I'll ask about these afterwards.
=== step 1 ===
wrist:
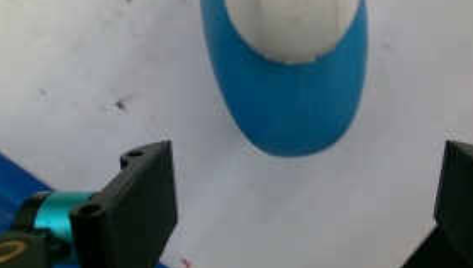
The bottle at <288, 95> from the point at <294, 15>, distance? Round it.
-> 0.03 metres
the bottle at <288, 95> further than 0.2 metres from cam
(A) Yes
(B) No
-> (B)
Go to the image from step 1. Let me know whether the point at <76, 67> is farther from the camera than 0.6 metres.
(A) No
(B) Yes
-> (A)
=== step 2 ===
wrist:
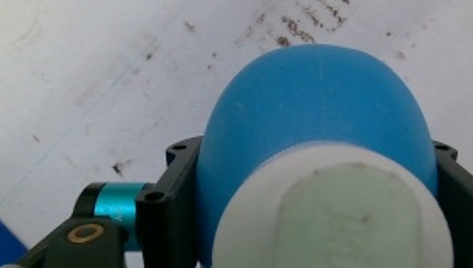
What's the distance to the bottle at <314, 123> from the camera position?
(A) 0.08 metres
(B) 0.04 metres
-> (A)
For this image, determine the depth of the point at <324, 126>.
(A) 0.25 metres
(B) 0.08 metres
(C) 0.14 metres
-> (B)
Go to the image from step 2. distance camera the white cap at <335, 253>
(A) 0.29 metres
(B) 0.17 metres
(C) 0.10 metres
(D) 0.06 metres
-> (D)
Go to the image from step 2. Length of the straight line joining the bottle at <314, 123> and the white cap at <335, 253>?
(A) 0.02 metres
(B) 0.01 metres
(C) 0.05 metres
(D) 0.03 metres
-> (D)
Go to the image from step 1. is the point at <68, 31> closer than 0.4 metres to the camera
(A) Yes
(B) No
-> (A)
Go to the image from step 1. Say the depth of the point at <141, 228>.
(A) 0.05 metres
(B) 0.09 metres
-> (B)
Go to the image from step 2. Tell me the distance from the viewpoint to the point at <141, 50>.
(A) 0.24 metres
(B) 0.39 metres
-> (A)
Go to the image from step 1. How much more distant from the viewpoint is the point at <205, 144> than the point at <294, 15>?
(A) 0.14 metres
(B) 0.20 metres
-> (B)
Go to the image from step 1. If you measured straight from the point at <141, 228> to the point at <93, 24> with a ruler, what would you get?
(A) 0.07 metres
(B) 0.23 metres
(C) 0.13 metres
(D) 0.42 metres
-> (B)
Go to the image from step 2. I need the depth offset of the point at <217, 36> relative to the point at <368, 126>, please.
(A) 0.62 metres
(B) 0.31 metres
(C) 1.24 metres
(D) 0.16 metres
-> (D)
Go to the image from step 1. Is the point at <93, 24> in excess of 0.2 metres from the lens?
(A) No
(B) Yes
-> (B)
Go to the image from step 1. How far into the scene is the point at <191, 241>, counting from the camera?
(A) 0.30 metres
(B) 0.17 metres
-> (A)
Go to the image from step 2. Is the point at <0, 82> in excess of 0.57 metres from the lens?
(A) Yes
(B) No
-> (B)
